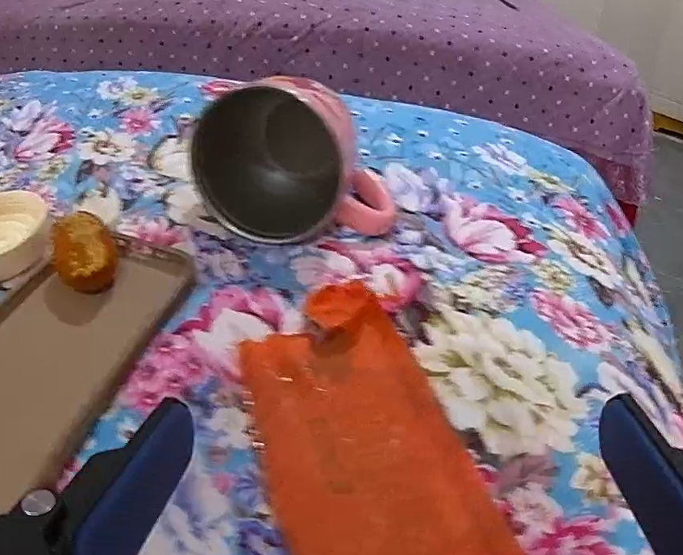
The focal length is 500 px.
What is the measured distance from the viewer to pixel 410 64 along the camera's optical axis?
0.826m

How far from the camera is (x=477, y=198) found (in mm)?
276

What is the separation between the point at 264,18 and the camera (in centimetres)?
82.7

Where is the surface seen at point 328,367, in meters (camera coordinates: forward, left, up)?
(0.180, 0.005, -0.033)

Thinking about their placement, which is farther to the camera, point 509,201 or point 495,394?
point 509,201

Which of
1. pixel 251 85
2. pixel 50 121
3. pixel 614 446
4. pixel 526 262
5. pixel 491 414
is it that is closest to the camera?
pixel 614 446

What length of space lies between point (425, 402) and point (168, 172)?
202mm

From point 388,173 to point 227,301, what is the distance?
0.443 feet

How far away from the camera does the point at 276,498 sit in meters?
0.144

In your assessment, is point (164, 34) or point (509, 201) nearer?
point (509, 201)

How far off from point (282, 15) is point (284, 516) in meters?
0.890

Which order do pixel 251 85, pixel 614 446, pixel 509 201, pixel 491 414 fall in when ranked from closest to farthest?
1. pixel 614 446
2. pixel 491 414
3. pixel 251 85
4. pixel 509 201

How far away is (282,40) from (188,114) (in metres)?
0.596

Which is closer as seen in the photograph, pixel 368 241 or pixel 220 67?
pixel 368 241

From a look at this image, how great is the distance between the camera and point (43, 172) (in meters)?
0.270

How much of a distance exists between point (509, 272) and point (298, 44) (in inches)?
29.53

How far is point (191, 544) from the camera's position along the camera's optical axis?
0.129 meters

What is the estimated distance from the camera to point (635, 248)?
311 mm

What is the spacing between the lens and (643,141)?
0.807 meters

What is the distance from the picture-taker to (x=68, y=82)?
0.357m

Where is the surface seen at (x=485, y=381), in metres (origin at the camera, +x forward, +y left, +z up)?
(0.178, -0.053, -0.039)

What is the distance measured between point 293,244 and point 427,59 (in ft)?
2.318

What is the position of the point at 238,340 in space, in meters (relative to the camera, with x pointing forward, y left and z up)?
(0.191, 0.041, -0.024)
